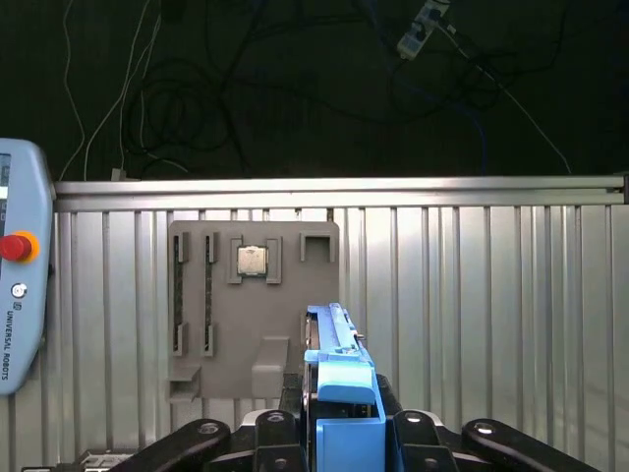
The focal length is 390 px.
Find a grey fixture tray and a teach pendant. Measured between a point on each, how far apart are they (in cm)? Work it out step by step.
Grey fixture tray: at (252, 315), depth ≈ 47.4 cm
Teach pendant: at (20, 275), depth ≈ 44.0 cm
Difference across the image ≈ 26.6 cm
Depth difference = 47.4 - 44.0 = 3.4 cm
Straight-line distance = √(difference across the image² + depth difference²) = √(26.6² + 3.4²) = 26.8 cm
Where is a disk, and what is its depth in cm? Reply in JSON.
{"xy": [339, 379], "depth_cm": 12.6}
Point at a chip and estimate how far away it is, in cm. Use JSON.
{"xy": [252, 261], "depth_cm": 46.3}
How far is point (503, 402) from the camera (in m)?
0.49
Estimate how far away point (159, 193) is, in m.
0.48
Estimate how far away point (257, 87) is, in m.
1.31
